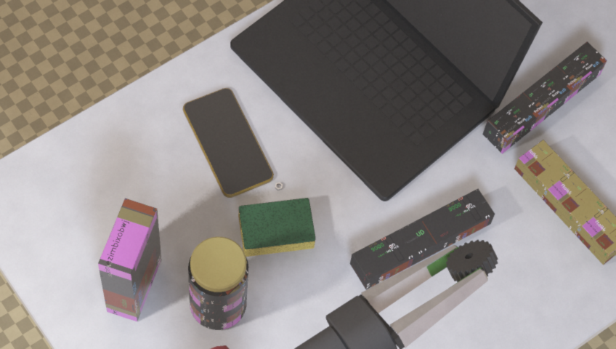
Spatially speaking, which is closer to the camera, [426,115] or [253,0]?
[426,115]

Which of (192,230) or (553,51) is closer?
(192,230)

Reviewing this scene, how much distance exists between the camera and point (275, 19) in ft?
7.23

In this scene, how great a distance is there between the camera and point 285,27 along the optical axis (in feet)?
7.21

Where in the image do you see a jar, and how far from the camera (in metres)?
[218,283], 1.881 metres

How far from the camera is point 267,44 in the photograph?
218.5cm

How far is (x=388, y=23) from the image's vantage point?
221.0cm

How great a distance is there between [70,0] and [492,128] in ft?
3.57

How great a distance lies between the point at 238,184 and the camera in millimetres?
2097

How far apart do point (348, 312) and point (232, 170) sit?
1.488ft

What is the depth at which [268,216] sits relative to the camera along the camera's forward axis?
205.3cm

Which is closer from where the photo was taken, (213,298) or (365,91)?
(213,298)

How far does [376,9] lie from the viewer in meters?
2.22

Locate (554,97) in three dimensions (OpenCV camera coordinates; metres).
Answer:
(0.342, -0.106, 2.139)

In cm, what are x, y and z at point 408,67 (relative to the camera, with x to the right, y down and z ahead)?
(14.2, -15.0, 218.1)

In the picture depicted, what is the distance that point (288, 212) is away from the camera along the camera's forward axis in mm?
2057

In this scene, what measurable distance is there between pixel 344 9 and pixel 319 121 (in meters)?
0.18

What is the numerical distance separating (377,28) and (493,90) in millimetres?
194

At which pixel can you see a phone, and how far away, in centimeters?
(228, 142), 212.2 centimeters
